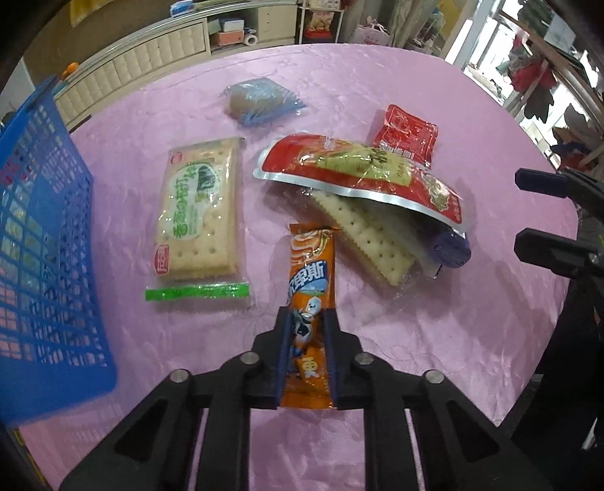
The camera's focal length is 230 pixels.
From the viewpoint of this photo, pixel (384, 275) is 13 centimetres away.
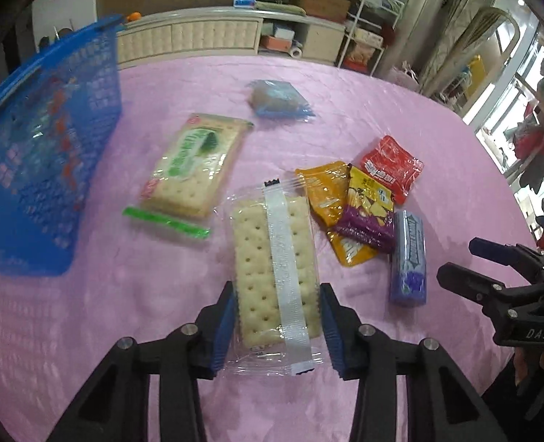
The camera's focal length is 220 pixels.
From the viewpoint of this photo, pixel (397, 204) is 19 centimetres away.
